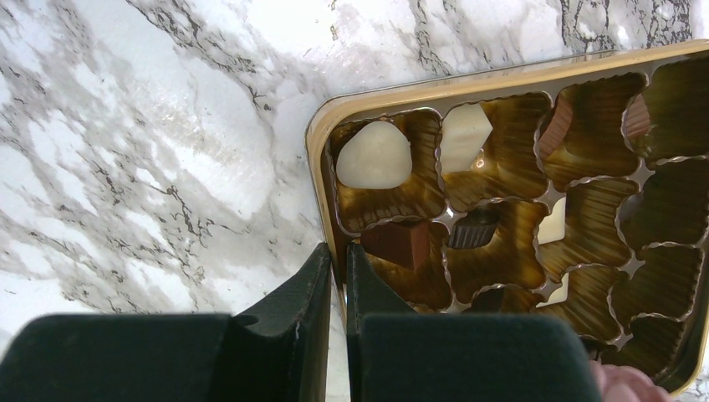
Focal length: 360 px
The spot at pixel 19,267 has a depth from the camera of 19.0 centimetres.
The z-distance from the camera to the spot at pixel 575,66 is 13.9 centimetres.
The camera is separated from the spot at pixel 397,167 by 17.1 centimetres.
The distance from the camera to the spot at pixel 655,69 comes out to 14.9 centimetres.
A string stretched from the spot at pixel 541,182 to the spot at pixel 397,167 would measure 6.7 centimetres.
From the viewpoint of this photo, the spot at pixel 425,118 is 15.4 centimetres away.
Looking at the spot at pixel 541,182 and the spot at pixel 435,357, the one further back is the spot at pixel 541,182.
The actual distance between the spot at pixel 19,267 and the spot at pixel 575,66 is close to 28.2 centimetres.
